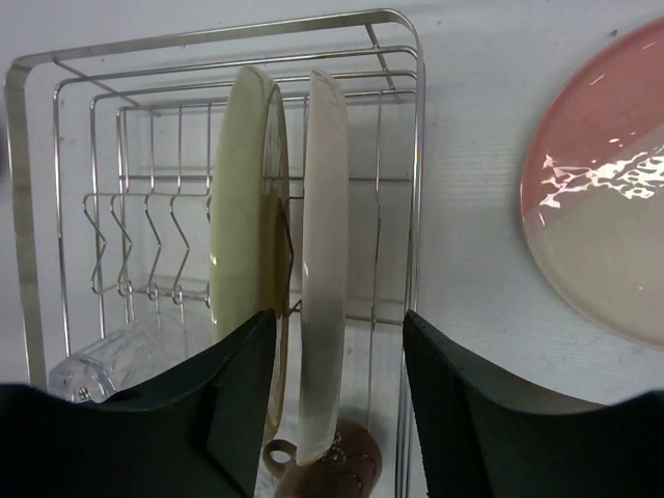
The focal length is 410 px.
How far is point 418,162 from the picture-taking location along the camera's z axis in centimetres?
27.0

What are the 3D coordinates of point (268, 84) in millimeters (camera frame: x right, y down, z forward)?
(-33, -79, 187)

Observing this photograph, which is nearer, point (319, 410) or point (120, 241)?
point (319, 410)

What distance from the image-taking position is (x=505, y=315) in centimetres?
30.8

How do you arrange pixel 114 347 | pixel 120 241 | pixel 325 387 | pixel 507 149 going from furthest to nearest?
pixel 120 241 → pixel 114 347 → pixel 507 149 → pixel 325 387

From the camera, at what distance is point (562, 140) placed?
0.27m

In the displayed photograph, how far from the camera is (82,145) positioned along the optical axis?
42.5 centimetres

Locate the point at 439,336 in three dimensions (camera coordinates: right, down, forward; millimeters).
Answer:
(27, 22, 110)

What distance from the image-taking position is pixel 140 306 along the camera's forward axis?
0.43 meters

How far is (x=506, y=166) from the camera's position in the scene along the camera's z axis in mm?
294

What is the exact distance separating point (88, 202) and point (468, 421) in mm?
474

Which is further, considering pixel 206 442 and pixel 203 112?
pixel 203 112

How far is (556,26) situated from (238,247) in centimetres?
27.1

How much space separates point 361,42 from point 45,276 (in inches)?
17.11

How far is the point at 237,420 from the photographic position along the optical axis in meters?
0.09

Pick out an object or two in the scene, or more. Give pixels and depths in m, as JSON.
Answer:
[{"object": "pale-green plate", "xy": [243, 197], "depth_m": 0.145}, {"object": "cream plate", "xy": [326, 228], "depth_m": 0.134}, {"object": "mug", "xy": [348, 472], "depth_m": 0.289}]

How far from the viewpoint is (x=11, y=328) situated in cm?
49.9

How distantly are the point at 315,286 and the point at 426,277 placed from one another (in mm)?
208
